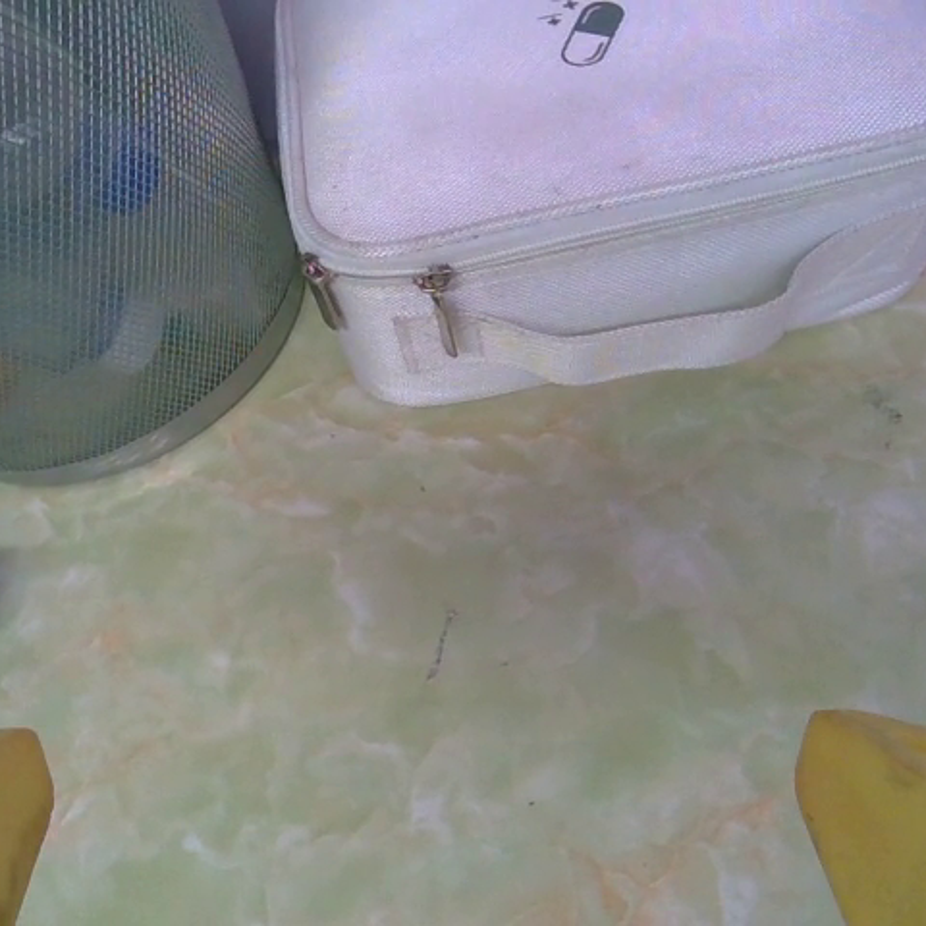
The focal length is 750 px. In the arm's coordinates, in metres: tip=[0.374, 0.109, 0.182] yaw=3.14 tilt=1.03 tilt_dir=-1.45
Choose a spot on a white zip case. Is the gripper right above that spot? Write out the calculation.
White zip case: pixel (631, 172)
Going straight down, the gripper lands at: (530, 875)
Gap right in the image ≈ 0.061 m
Gap up in the image ≈ 0.193 m
Image right, in the arm's axes = (cos(yaw), sin(yaw)) = (cos(3.14), sin(3.14)) = (-1.000, 0.002)
Image up, in the arm's axes = (-sin(yaw), cos(yaw)) = (-0.002, -1.000)
Move = gap right * image right + gap up * image up = 0.061 * (-1.000, 0.002) + 0.193 * (-0.002, -1.000) = (-0.061, -0.193) m
New position = tip + move = (0.374, 0.109) + (-0.061, -0.193) = (0.313, -0.084) m
Distance to move = sqrt((-0.061)^2 + (-0.193)^2) = 0.202 m
Lined up (within 0.02 m)? 0.202 >= 0.02, so no
